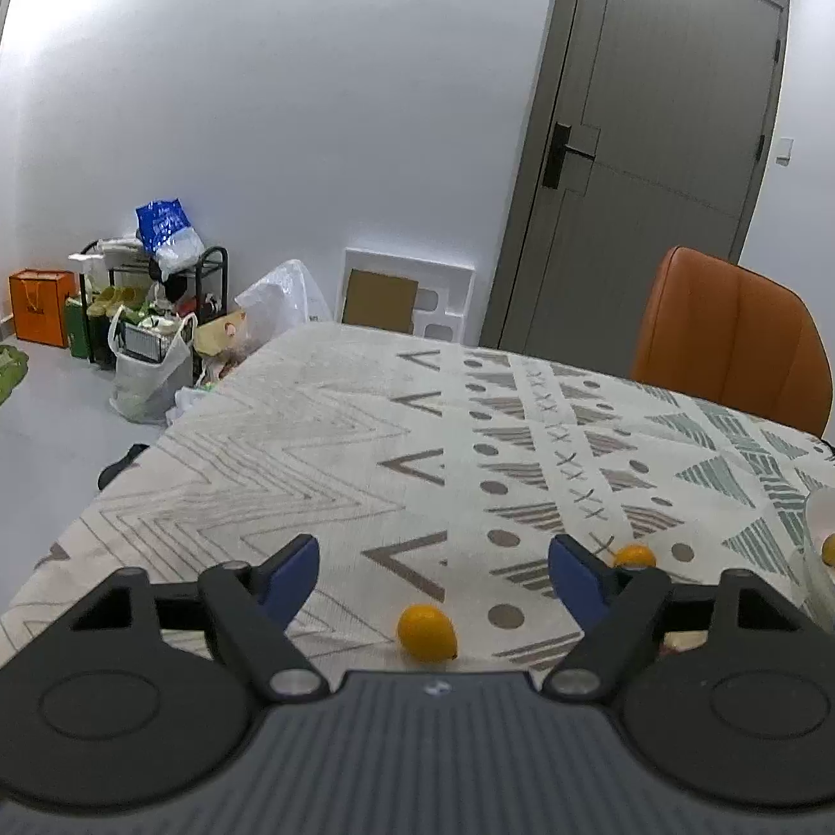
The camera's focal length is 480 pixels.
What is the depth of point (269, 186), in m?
1.48
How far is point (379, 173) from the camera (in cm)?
145.1
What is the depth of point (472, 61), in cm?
122.4
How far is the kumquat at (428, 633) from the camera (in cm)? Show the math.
Actual size ≈ 2.6 cm
Edges: (395, 633), (457, 633)
Size in the image = 457 - 395 = 62 px
Depth = focal length · actual size / size in the image = 480 · 2.6 / 62 = 20.1 cm
